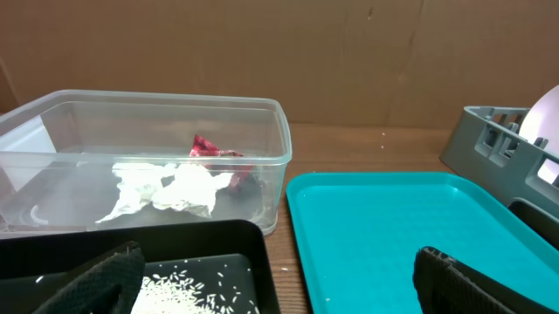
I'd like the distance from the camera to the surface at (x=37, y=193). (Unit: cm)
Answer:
Relative to the camera, the surface at (x=37, y=193) sits at a depth of 28.5 cm.
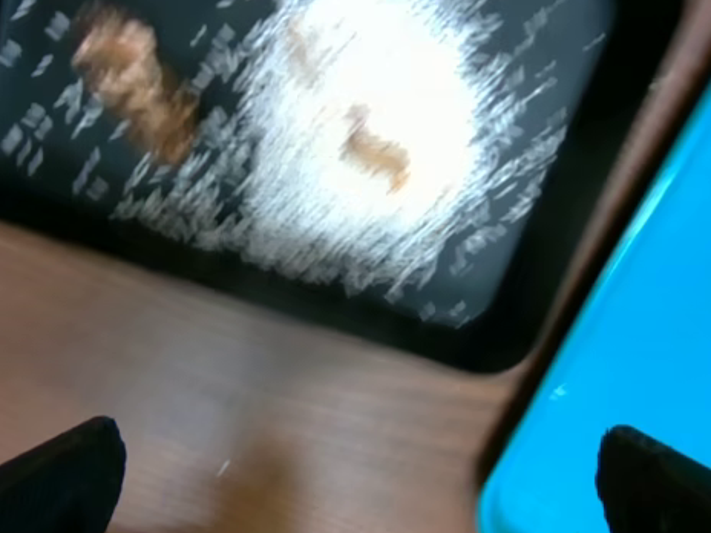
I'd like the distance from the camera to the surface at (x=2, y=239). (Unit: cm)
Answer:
Relative to the camera, the surface at (x=2, y=239) sits at a depth of 23.5 cm.
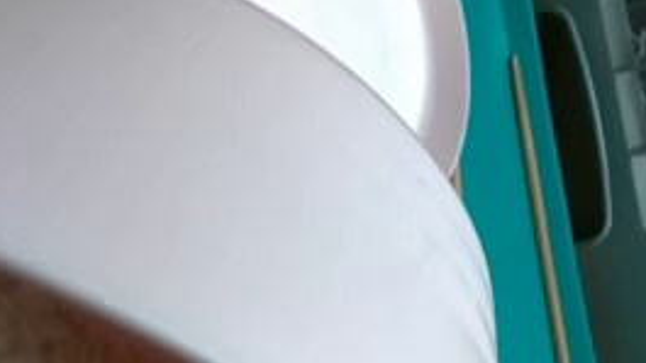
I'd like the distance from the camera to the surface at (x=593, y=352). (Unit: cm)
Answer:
Relative to the camera, the surface at (x=593, y=352) sits at a depth of 47.0 cm.
